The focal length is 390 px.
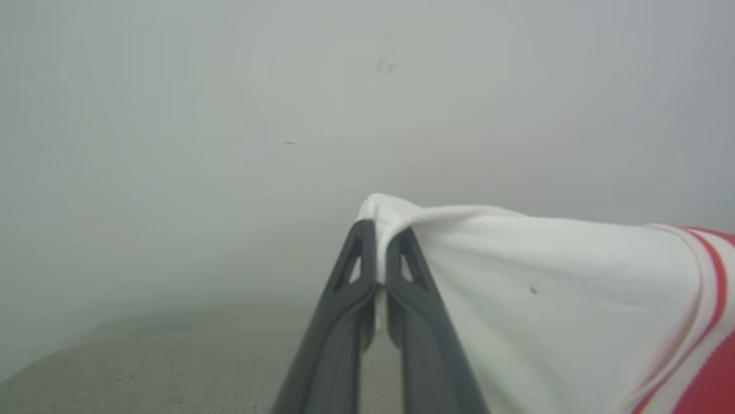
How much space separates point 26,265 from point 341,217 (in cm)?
45.0

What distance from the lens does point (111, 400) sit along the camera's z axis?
349mm

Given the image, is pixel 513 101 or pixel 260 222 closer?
pixel 513 101

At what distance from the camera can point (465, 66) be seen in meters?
0.423

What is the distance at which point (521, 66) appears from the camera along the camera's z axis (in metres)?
0.424

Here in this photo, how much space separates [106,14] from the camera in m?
0.398

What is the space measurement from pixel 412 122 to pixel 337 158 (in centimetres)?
10.0

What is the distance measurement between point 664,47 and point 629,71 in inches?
1.70

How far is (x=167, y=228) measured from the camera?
0.530m

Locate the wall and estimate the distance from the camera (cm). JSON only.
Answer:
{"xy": [205, 87], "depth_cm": 43.6}

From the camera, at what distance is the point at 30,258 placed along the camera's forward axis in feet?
1.827

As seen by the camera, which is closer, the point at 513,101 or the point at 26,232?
the point at 513,101

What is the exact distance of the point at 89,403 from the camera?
34.8 centimetres

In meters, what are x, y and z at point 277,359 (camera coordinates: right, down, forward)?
(-0.088, 0.149, 0.389)

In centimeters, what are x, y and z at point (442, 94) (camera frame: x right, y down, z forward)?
(8.3, -12.8, 43.9)

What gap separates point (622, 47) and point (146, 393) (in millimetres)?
591

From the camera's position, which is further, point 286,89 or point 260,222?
point 260,222

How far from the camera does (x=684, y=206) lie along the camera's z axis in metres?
0.520
